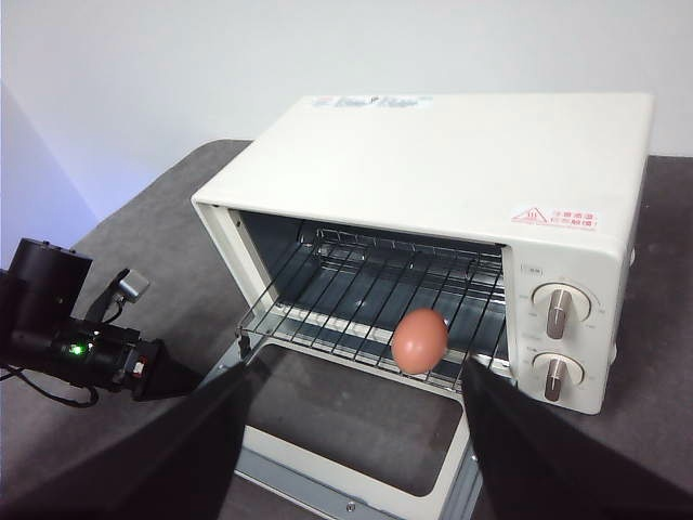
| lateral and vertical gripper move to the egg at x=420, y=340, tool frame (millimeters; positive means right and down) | (52, 132) |
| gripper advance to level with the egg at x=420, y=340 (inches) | 9.4 |
